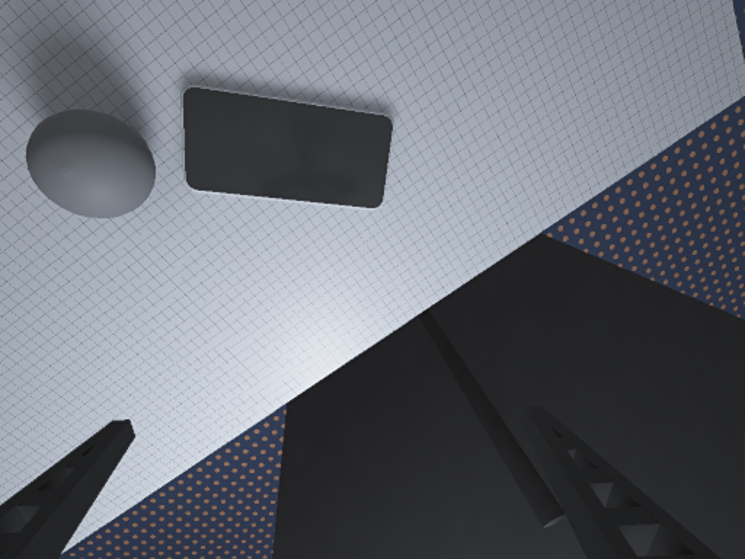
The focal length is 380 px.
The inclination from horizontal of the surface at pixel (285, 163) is 0°.
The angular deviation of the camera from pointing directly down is 22°.
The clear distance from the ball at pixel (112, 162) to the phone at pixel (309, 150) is 18 mm.
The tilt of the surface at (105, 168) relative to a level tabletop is 35°.
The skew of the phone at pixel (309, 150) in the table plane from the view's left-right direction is 7°.
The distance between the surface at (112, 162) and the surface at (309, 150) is 124 mm.
